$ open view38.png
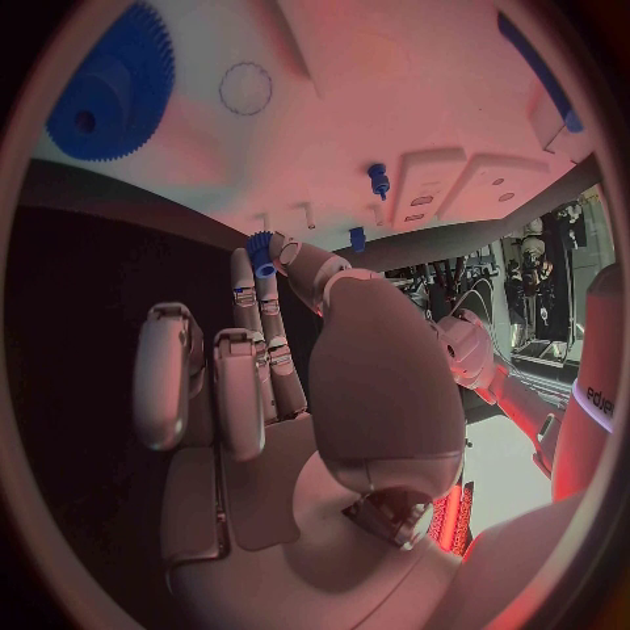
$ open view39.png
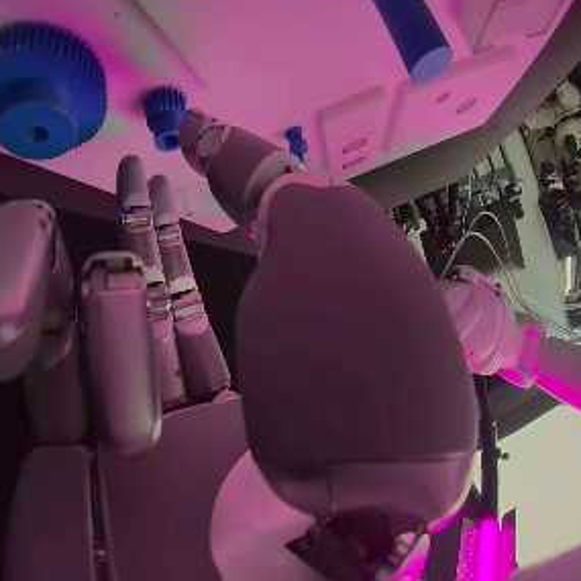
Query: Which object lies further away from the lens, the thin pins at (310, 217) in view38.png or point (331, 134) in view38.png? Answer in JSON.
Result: {"estimate": "thin pins at (310, 217) in view38.png"}
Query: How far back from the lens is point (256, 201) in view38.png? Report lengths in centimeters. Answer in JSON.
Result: {"estimate_cm": 13.1}
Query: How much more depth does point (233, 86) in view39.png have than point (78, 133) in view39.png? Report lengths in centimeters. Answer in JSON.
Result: {"estimate_cm": 2.7}
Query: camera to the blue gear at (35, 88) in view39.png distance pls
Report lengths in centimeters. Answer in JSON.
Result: {"estimate_cm": 5.7}
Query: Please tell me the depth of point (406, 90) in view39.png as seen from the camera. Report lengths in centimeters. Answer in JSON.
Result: {"estimate_cm": 17.1}
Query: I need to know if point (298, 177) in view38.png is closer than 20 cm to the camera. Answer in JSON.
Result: {"estimate": true}
